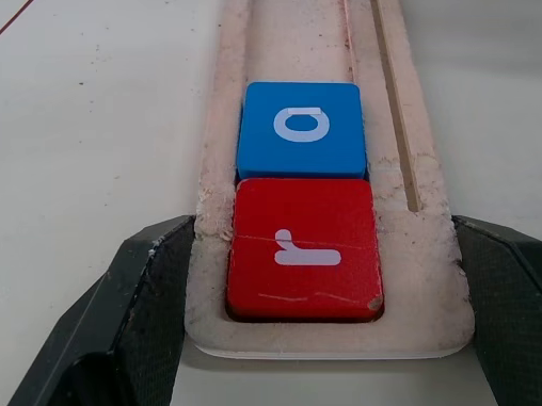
Find which of pixel (443, 110) and pixel (399, 308) lies farther from the camera.
Options: pixel (443, 110) | pixel (399, 308)
=> pixel (443, 110)
Find which of pixel (509, 160) and pixel (332, 247) lies farther from the camera.
Options: pixel (332, 247) | pixel (509, 160)
=> pixel (509, 160)
Find which of pixel (500, 171) and pixel (484, 248) lies farther from the camera.
Options: pixel (500, 171) | pixel (484, 248)
=> pixel (500, 171)
I'd like to know the distance between pixel (509, 160) and pixel (484, 248).
Options: 4.0 centimeters | 6.3 centimeters | 9.7 centimeters
=> 4.0 centimeters
How far off is pixel (388, 168) from whoever took this picture?
Options: 45.2 centimeters | 94.1 centimeters | 10.4 centimeters | 21.7 centimeters
=> 10.4 centimeters
